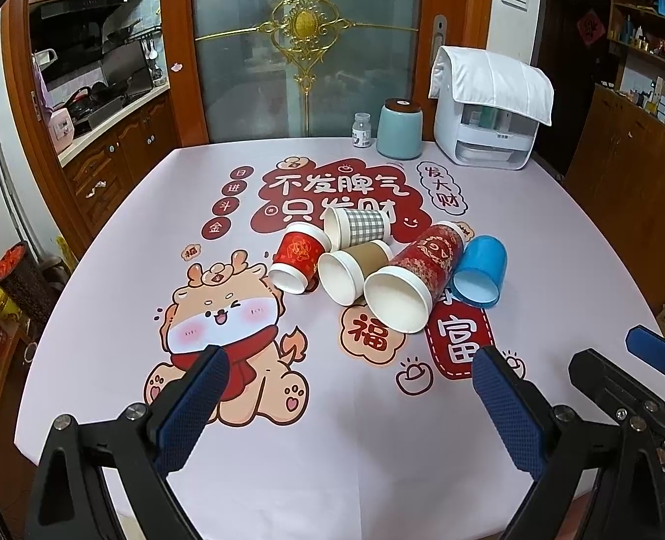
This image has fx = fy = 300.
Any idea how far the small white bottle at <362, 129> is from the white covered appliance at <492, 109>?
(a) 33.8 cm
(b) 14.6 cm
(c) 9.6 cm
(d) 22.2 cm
a

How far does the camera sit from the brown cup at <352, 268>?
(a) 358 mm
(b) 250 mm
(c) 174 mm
a

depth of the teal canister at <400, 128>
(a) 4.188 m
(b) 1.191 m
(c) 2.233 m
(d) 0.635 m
d

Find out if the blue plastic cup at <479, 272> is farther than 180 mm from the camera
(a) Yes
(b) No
a

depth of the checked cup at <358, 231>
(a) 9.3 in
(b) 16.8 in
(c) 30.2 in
b

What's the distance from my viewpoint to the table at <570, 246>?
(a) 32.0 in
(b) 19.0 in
b

